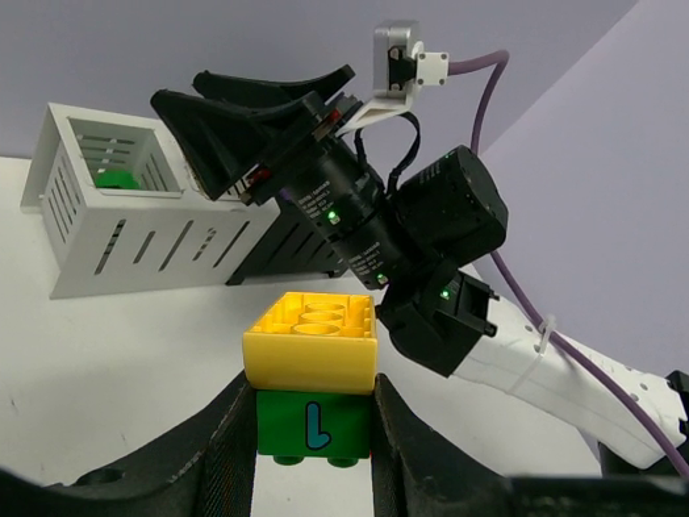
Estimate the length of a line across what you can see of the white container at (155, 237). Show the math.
Actual size ≈ 23.0 cm
Opposite edges: (22, 196), (264, 232)
Size in the image = √((264 - 22)² + (232 - 196)²) = 245 px
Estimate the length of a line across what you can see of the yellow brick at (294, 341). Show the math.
Actual size ≈ 3.1 cm
Opposite edges: (243, 339), (376, 345)
Size in the image = √((376 - 243)² + (345 - 339)²) = 133 px
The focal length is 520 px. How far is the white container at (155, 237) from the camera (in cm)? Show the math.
Depth = focal length · actual size / size in the image = 520 · 23.0 / 245 = 48.8 cm
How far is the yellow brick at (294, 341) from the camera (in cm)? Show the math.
Depth = focal length · actual size / size in the image = 520 · 3.1 / 133 = 12.1 cm
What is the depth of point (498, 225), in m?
0.344
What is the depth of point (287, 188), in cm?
36.2
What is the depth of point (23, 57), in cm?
44.4
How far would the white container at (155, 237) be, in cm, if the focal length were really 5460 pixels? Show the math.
Depth = focal length · actual size / size in the image = 5460 · 23.0 / 245 = 512.6 cm
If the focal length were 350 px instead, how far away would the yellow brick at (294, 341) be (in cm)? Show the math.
Depth = focal length · actual size / size in the image = 350 · 3.1 / 133 = 8.2 cm
